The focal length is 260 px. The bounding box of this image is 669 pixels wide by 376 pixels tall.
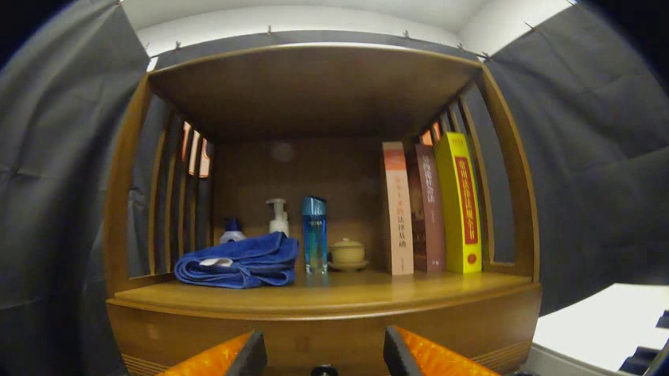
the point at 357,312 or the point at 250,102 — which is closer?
the point at 357,312

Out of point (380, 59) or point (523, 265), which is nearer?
point (523, 265)

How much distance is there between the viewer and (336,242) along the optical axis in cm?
66.4

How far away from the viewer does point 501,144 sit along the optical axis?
370 millimetres

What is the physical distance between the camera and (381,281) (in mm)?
406

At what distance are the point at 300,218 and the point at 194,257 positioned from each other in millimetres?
334

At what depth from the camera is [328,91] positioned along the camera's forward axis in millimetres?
514

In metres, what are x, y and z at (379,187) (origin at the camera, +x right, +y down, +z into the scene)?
(0.123, -0.005, 0.716)

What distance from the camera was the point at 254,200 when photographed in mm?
681

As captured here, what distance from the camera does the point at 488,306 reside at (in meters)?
0.236

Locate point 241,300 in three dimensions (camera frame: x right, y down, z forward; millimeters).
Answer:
(-116, 157, 278)

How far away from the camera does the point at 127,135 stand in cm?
31.4

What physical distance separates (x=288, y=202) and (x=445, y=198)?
1.299ft

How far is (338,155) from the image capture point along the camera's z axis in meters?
0.734

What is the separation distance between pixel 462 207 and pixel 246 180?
545mm

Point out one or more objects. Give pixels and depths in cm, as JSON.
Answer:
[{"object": "closed drawer", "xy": [300, 343], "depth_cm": 21.6}, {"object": "small lidded pot", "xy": [348, 253], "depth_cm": 57.3}, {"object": "white pump bottle", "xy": [278, 216], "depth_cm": 63.6}, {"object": "blue bottle", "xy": [314, 234], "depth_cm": 60.8}, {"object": "folded blue towel", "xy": [240, 262], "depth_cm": 38.1}]

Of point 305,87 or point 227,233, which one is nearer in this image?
point 305,87

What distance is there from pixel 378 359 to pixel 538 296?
242mm
